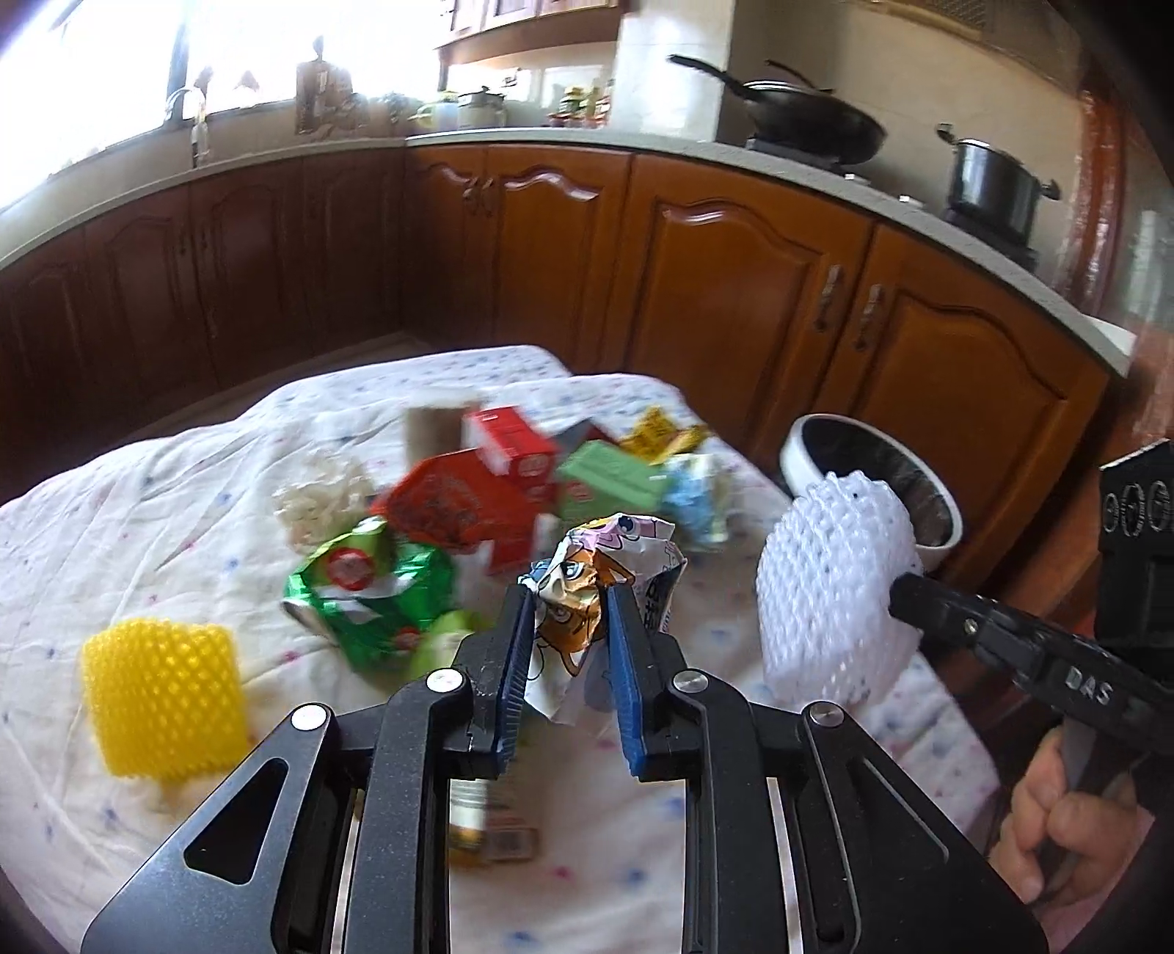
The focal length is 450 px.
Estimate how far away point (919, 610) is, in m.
0.135
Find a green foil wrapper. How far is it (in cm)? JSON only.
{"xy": [368, 591], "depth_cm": 20.1}
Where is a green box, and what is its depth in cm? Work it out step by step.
Position in the image: (601, 478)
Edges: (559, 486), (662, 472)
Apparent span = sqrt((662 - 559)^2 + (486 - 472)^2) = 104 px
Actual span ≈ 4.9 cm
Distance from the camera = focal length * actual span / apparent span = 450 * 4.9 / 104 = 21.2 cm
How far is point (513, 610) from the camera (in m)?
0.101
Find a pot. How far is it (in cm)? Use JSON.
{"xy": [833, 140], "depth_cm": 55.2}
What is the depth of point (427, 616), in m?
0.205
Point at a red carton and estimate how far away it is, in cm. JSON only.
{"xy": [507, 445], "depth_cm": 21.2}
